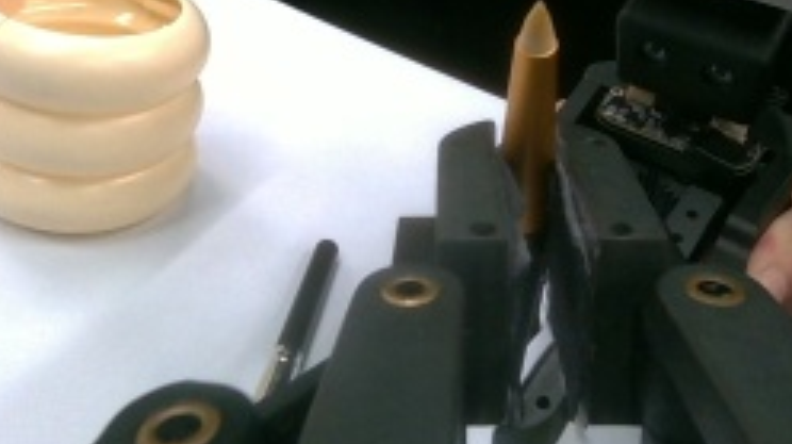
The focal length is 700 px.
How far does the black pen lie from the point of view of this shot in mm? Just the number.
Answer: 312
